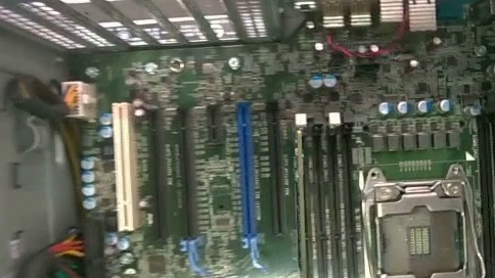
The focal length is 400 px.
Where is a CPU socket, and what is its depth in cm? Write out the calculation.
Location: (421, 249)
Opposite edges: (365, 242), (476, 237)
Size in pixels = √((476 - 365)² + (242 - 237)²) = 111 px
Real size ≈ 7.7 cm
Distance from the camera = focal length · real size / size in pixels = 400 · 7.7 / 111 = 27.7 cm
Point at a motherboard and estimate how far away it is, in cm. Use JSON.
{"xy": [244, 164], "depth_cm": 27.0}
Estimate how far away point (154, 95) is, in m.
0.28
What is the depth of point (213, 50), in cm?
28.2
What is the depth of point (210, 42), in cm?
27.2
